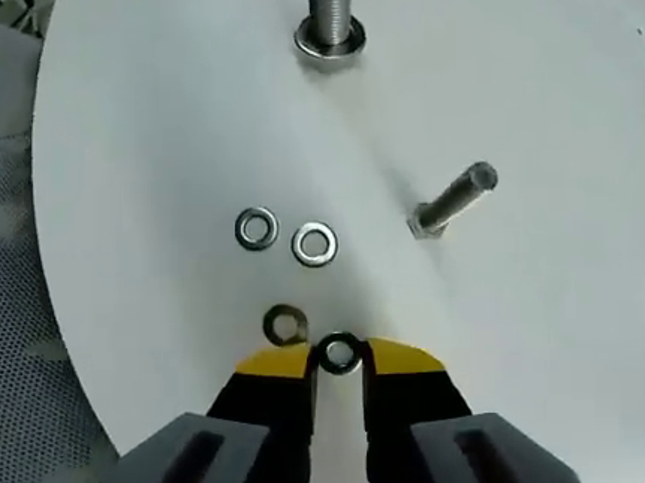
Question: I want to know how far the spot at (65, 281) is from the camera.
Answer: Roughly 5.4 inches.

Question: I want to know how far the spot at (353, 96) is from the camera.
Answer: Roughly 5.8 inches.

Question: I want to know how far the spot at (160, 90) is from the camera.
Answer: Roughly 6.0 inches.

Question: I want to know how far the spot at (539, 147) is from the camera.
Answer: Roughly 5.5 inches.

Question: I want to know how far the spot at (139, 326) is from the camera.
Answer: Roughly 5.2 inches.

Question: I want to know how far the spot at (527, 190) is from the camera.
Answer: Roughly 5.3 inches.

